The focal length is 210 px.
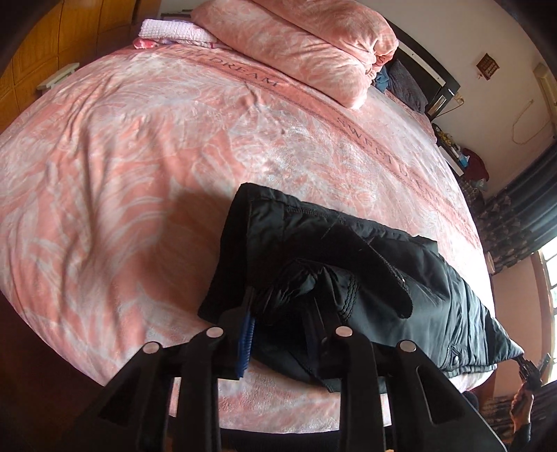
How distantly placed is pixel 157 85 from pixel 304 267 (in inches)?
16.87

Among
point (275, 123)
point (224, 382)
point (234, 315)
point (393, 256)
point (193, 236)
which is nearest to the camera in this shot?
point (234, 315)

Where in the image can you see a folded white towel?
(167, 31)

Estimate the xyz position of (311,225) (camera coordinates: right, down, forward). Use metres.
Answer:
(0.029, -0.010, 0.188)

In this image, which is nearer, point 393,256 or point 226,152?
point 393,256

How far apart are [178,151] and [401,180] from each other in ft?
1.638

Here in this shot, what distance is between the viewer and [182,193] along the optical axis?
0.219 m

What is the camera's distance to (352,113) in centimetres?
55.8

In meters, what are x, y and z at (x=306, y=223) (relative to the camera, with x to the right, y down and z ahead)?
(0.025, -0.012, 0.188)

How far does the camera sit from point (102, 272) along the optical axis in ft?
0.485

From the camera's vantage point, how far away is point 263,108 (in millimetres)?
365

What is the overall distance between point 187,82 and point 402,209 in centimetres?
52.4

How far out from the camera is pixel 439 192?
594 mm

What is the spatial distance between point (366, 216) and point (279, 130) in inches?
8.35

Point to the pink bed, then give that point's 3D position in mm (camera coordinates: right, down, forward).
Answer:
[139,173], at (-163, -74, 205)

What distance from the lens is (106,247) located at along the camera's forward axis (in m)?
0.158

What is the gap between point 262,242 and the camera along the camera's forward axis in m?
0.170

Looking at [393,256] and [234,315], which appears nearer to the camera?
[234,315]

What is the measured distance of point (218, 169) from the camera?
0.251 meters
